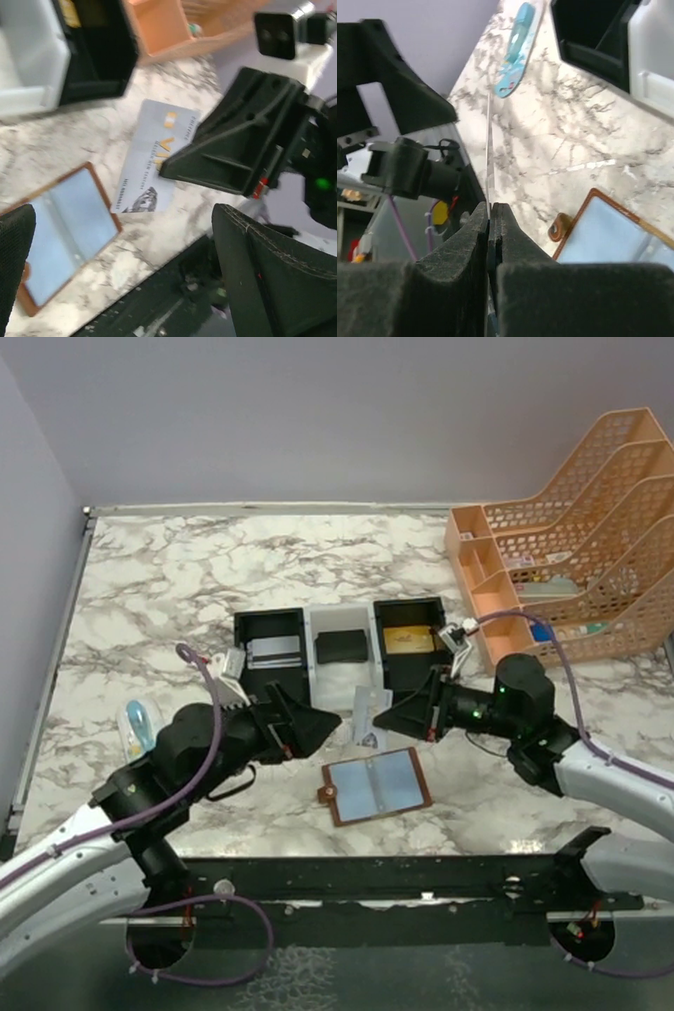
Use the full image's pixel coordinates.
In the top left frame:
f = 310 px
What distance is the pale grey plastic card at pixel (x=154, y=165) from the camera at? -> 22 cm.
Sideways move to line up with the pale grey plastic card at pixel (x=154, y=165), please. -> 2 cm to the right.
